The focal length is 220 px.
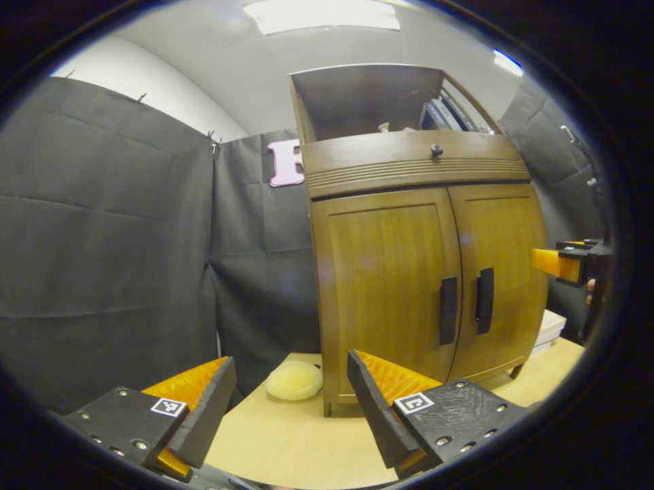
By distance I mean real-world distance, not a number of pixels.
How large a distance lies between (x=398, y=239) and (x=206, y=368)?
349 millimetres

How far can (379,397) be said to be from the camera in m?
0.08

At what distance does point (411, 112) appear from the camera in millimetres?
678

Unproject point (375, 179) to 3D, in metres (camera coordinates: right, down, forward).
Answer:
(0.093, -0.136, 0.380)

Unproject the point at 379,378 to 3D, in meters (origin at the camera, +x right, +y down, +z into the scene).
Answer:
(0.035, 0.087, 0.103)

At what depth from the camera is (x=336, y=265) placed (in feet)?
1.27

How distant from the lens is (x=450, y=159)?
344 mm

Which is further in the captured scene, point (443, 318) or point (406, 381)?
point (443, 318)

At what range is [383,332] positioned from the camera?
36.1 centimetres

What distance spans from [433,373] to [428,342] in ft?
0.30

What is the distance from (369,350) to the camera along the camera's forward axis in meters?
0.36

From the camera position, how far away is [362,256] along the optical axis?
381mm

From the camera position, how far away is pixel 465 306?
32.8cm

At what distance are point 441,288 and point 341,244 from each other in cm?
19.9

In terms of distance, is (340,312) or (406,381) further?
(340,312)

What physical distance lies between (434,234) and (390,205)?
99 millimetres
